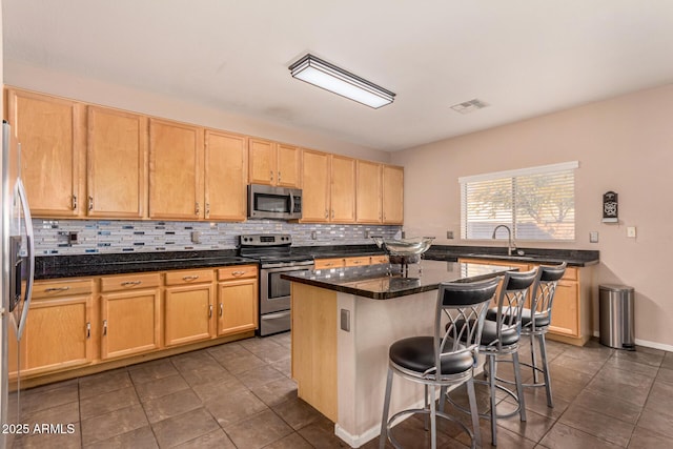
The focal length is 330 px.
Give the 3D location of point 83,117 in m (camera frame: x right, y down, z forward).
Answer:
(-2.37, -1.00, 3.06)

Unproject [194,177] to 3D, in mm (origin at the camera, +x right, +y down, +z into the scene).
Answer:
(-1626, -540, 3730)

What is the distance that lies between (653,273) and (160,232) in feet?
17.7

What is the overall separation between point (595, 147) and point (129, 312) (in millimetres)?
5319

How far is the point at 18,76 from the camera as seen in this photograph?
295cm

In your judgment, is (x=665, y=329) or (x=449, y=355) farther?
(x=665, y=329)

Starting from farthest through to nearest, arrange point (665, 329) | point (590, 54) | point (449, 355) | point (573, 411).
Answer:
point (665, 329), point (590, 54), point (573, 411), point (449, 355)

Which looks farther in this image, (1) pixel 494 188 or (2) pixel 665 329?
(1) pixel 494 188

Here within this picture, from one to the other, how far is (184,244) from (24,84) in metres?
2.05

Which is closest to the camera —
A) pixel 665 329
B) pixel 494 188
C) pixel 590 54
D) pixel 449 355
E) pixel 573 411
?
pixel 449 355

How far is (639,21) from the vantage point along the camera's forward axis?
236 cm

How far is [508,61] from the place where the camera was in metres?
2.90

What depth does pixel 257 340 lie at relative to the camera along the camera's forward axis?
12.4 ft

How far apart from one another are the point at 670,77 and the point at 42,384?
6.37 metres

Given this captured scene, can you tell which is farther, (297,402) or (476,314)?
(297,402)

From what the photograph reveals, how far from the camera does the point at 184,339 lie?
3334 mm

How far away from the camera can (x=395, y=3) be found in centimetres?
220

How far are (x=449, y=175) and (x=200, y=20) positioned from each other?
413 centimetres

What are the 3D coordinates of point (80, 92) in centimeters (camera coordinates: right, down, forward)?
(-253, -131, 323)

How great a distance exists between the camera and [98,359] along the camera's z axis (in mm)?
2877

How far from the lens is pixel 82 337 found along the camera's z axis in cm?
279

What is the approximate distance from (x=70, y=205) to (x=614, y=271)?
18.6 feet

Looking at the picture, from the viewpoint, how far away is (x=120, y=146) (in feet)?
10.7
